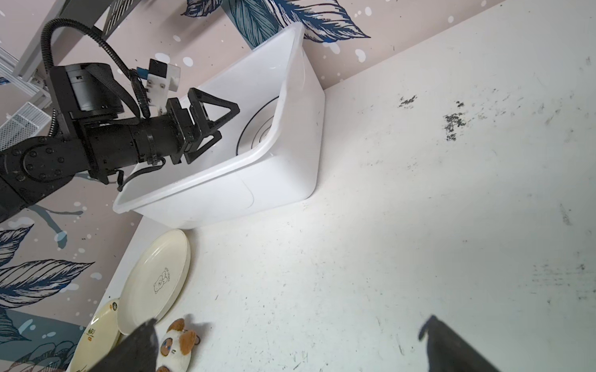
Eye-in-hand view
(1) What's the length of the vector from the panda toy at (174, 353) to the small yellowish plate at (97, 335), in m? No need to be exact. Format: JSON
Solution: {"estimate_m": 0.34}
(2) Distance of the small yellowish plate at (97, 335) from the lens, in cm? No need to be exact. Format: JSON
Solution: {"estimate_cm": 58}
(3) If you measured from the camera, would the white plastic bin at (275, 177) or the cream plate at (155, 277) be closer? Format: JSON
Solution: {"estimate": "white plastic bin"}
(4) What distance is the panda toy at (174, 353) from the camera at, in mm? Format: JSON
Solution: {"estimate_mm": 384}
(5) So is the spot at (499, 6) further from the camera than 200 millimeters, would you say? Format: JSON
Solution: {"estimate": true}
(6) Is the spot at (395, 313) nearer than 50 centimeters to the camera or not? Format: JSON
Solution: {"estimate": true}
